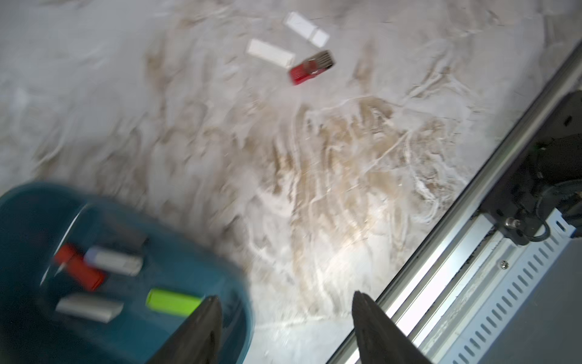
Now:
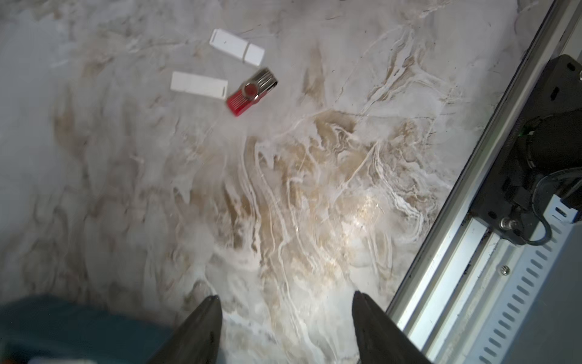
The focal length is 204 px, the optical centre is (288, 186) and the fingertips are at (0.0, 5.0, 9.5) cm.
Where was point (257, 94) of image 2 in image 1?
[316, 70]
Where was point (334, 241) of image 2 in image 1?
[358, 207]
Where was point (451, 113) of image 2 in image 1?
[476, 120]
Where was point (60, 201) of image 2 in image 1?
[138, 124]
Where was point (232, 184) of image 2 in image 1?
[281, 140]
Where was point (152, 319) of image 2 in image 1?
[193, 238]
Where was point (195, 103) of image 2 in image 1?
[264, 68]
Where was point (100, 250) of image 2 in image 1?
[162, 172]
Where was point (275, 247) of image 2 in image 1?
[308, 201]
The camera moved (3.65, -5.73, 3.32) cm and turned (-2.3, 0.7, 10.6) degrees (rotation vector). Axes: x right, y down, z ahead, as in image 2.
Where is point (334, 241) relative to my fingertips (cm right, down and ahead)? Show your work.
In image 1: (358, 207)
Lens distortion: small
With the camera's turn undone = (358, 207) rotated by (2.3, -0.7, -10.6) degrees = (357, 186)
Shift in y = 186 - 241 = -55 px
Pixels from centre = 186 - 186 = 0 px
Depth = (focal length · move down - pixels from centre · move ahead) / shift = (204 · (-5.73) - 0 · 3.32) / (-55) = (-1168.92 - 0) / (-55) = -1168.92 / (-55) = 21.3 cm
Right of the camera ≈ 4.9 cm
Down from the camera ≈ 5.4 cm
From the fingertips = (right, down, depth) - fingertips = (4.9, 5.4, 21.3) - (0.0, 5.0, 9.5) = (4.9, 0.4, 11.8) cm
Is that point where the fingertips would close? no
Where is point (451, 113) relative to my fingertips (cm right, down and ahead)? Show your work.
In image 1: (476, 120)
Lens distortion: small
With the camera's turn undone = (476, 120) rotated by (2.3, -0.7, -10.6) degrees = (459, 78)
Shift in y = 78 - 113 = -35 px
Pixels from centre = 78 - 186 = -108 px
Depth = (focal length · move down - pixels from centre · move ahead) / shift = (204 · (-5.73) - (-108) · 3.32) / (-35) = (-1168.92 - (-358.56)) / (-35) = -810.36 / (-35) = 23.2 cm
Right of the camera ≈ 18.7 cm
Down from the camera ≈ -7.8 cm
From the fingertips = (right, down, depth) - fingertips = (18.7, -7.8, 23.2) - (0.0, 5.0, 9.5) = (18.7, -12.8, 13.7) cm
Is that point where the fingertips would close? no
